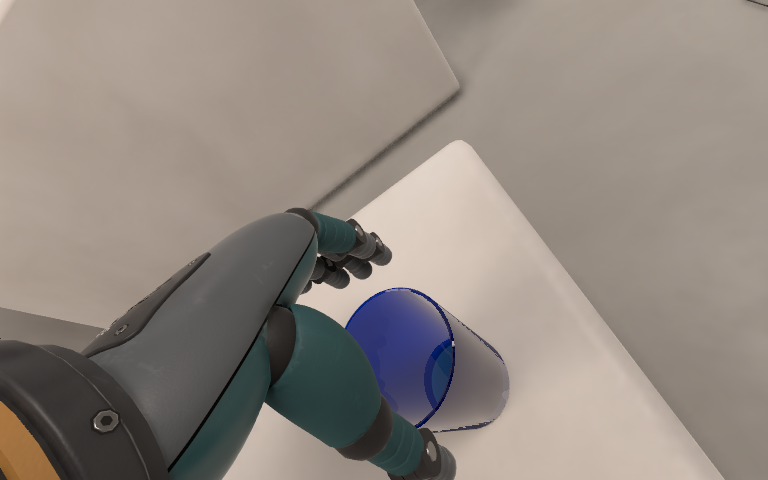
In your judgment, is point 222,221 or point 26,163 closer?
point 26,163

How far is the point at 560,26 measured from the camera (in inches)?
34.78

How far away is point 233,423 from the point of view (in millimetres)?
73

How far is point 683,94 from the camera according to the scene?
641 mm

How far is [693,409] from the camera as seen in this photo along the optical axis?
46.3 centimetres

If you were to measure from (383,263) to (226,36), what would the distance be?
2.517 ft

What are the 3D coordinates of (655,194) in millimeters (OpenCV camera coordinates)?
(469, -79, 597)

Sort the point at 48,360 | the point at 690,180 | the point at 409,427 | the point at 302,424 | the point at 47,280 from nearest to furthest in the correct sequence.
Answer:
the point at 48,360 → the point at 302,424 → the point at 409,427 → the point at 690,180 → the point at 47,280

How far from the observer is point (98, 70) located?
72.4 centimetres

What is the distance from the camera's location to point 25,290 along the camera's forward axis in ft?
3.586

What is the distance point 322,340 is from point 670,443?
0.608 ft

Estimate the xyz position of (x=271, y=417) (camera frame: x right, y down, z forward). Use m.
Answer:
(-0.104, 0.163, 0.318)

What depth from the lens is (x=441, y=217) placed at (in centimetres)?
30.4

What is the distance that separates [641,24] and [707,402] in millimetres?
757

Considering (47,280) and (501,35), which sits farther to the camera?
(47,280)

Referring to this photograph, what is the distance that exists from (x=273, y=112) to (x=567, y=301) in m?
0.861

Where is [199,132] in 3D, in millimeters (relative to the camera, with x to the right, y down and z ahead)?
(-467, -272, 875)

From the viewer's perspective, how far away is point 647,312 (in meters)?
0.535

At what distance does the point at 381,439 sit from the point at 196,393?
2.58 inches

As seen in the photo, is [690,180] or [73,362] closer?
[73,362]

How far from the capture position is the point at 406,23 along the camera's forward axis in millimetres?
817

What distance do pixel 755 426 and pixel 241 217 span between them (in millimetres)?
1181

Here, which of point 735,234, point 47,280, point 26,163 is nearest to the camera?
point 735,234
